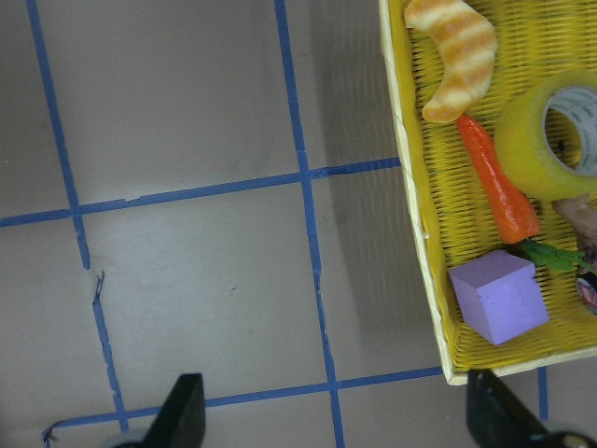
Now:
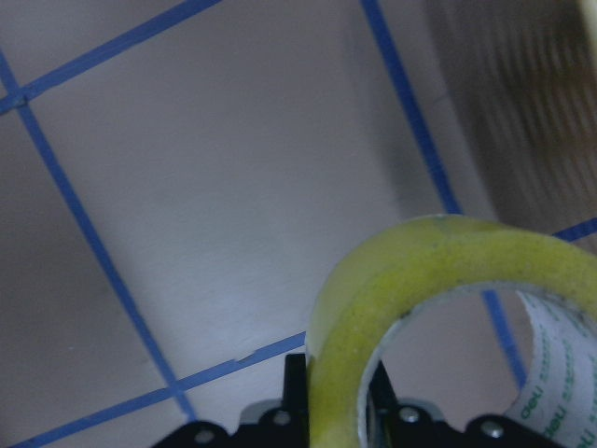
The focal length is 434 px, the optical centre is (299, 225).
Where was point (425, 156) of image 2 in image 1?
[286, 91]
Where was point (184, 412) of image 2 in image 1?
[77, 230]
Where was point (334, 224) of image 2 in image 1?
[217, 120]
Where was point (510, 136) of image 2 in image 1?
[340, 94]
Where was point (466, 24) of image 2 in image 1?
[328, 15]
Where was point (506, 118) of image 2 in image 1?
[340, 81]
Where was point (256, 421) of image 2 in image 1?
on the gripper
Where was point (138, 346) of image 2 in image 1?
[57, 172]
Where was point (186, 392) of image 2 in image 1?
[82, 216]
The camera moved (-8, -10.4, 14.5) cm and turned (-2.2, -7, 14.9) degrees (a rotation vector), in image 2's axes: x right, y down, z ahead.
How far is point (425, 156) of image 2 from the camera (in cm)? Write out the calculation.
Match in image 1: (286, 91)
Lens distortion: small
Corrected for the turn = (286, 91) rotated by (2.2, 7, -14.9) degrees = (302, 74)
Parallax in x = 302 − 425 = -123 px
Pixels from centre = 302 − 299 = 3 px
Depth = (focal length × move right − pixels from centre × move ahead) ÷ parallax = (434 × (-8) − 3 × 14.5) ÷ (-123) = (-3472 − 43.5) ÷ (-123) = -3515.5 ÷ (-123) = 28.6 cm
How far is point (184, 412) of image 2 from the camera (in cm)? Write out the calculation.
Match in image 1: (77, 230)
Lens distortion: small
Corrected for the turn = (77, 230) rotated by (2.2, 7, -14.9) degrees = (146, 261)
Parallax in y = 261 − 412 = -151 px
Pixels from centre = 261 − 225 = 36 px
Depth = (focal length × move down − pixels from centre × move ahead) ÷ parallax = (434 × (-10.4) − 36 × 14.5) ÷ (-151) = (-4513.6 − 522) ÷ (-151) = -5035.6 ÷ (-151) = 33.3 cm
